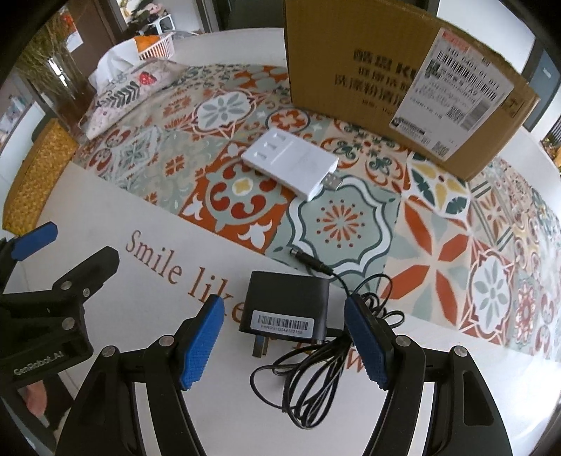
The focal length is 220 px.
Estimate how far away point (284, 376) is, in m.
0.137
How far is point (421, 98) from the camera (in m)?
0.132
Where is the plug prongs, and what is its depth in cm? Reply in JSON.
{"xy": [260, 349], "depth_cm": 12.8}
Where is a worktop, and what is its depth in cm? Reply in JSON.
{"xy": [147, 309], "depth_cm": 16.0}
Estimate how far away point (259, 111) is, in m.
0.229
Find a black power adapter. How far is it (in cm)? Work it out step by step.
Position in the image: (286, 303)
Edge pixels: (242, 312), (327, 320)
Span in pixels = sqrt((327 - 242)^2 + (320 - 312)^2) = 85 px
Actual span: about 5.2 cm
Depth = focal length * actual span / span in pixels = 220 * 5.2 / 85 = 13.5 cm
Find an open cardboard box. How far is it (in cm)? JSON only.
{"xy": [379, 70], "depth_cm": 13.1}
